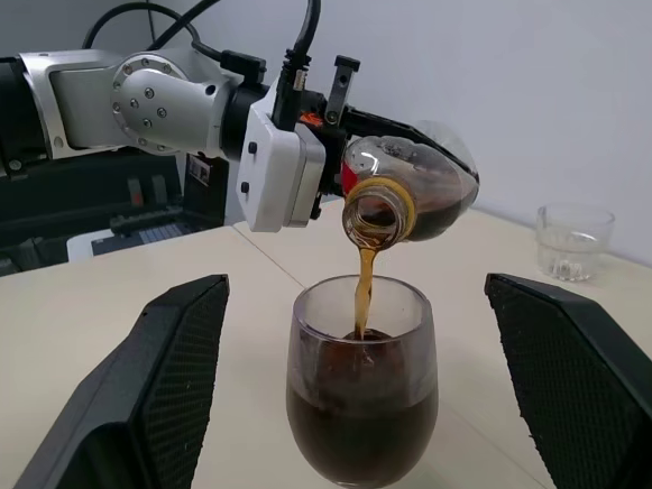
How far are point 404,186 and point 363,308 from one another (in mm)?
56

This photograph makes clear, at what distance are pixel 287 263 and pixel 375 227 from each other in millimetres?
469

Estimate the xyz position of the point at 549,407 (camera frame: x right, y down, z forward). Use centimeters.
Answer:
(3.9, 2.8, 7.6)

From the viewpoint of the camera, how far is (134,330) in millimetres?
69

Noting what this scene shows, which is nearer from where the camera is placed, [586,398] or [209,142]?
[586,398]

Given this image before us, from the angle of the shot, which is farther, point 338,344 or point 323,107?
point 323,107

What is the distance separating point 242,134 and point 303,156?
6.4cm

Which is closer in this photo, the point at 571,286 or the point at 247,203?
the point at 247,203

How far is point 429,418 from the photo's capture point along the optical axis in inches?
7.47

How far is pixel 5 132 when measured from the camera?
227 millimetres

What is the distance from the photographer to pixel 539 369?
0.262 feet

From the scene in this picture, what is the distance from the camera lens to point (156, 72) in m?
0.236

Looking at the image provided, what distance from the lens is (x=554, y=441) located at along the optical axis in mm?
75

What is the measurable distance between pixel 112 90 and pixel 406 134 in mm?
164

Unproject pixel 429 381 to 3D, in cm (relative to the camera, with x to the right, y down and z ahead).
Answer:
(4.3, 5.8, 18.6)

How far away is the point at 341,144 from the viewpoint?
22.4cm

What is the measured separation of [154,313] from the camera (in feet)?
0.239
